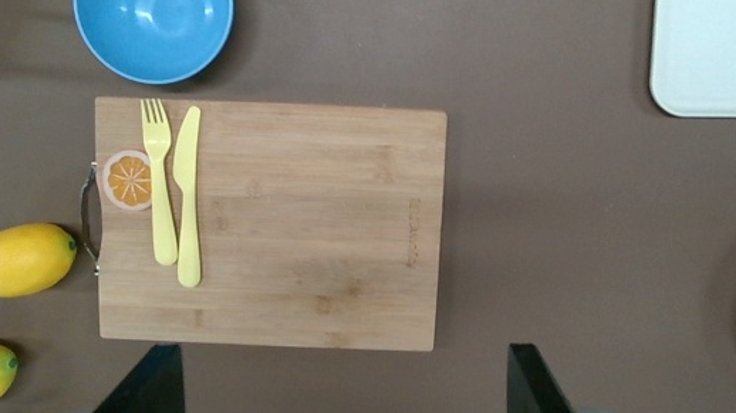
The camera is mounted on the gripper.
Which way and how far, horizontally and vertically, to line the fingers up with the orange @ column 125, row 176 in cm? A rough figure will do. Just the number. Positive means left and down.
(23, 0)
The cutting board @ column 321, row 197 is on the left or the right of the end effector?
left
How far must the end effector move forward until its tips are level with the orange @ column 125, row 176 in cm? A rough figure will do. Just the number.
35
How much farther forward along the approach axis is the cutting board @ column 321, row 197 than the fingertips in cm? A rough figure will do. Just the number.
36
